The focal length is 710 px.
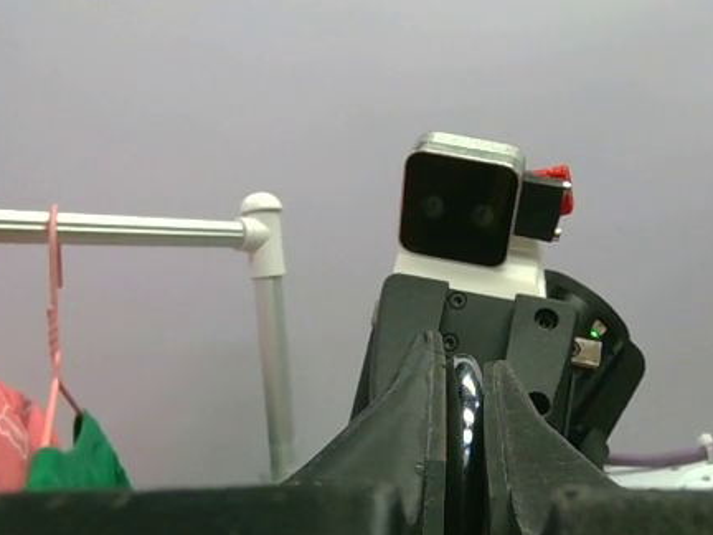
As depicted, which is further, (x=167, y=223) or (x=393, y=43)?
(x=393, y=43)

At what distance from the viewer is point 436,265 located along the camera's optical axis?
24.0 cm

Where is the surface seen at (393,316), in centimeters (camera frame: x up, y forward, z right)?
(-1.6, 22.8, 1.3)

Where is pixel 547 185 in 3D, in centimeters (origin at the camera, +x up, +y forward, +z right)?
(2.9, 24.6, 6.8)

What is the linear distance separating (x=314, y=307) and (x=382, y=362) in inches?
20.35

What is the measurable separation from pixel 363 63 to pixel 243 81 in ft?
0.401

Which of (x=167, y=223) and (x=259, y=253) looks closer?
(x=167, y=223)

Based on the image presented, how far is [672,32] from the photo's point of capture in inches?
29.01

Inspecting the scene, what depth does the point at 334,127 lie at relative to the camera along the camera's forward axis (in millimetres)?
746

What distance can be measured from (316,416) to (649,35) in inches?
21.12

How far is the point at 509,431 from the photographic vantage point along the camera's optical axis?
0.098 m

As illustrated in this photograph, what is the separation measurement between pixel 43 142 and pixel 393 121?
13.41 inches

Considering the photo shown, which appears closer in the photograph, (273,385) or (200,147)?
(273,385)

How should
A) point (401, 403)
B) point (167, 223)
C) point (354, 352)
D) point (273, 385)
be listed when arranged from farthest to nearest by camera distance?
point (354, 352) → point (273, 385) → point (167, 223) → point (401, 403)

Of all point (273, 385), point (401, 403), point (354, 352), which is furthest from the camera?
point (354, 352)

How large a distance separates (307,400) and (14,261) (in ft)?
1.025

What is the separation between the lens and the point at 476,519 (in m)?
0.093

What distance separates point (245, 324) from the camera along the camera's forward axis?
736mm

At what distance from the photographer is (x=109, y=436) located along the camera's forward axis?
74.4cm

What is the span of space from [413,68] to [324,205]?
0.557 feet

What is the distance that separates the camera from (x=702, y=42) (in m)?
0.736

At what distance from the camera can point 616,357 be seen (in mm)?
299

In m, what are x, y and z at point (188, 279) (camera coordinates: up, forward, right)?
(-0.013, 0.738, -0.160)
